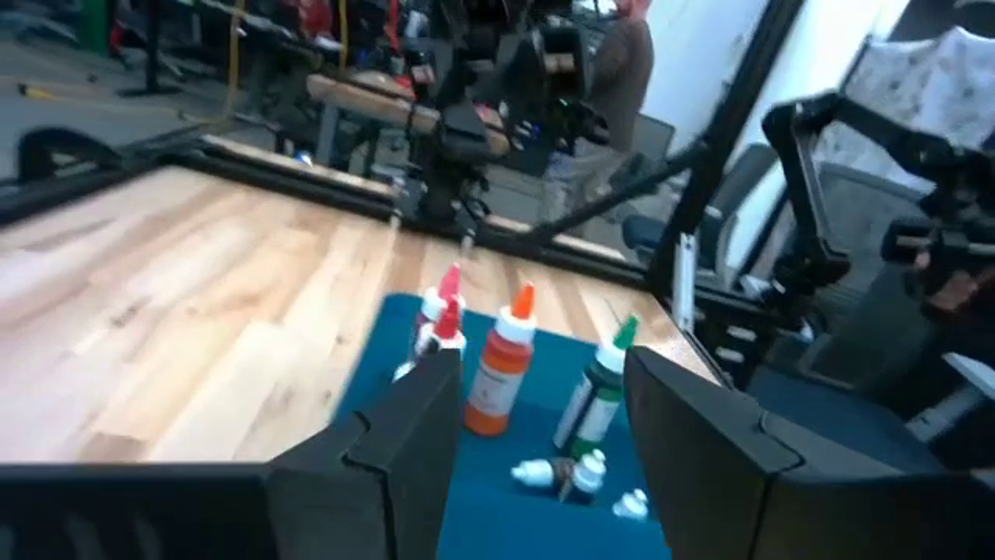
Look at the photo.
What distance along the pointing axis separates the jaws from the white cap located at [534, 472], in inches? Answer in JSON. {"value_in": 7.1}
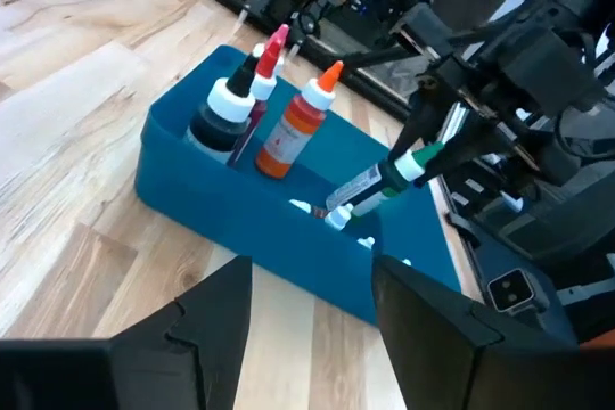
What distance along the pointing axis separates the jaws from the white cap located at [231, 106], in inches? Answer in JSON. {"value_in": 5.4}
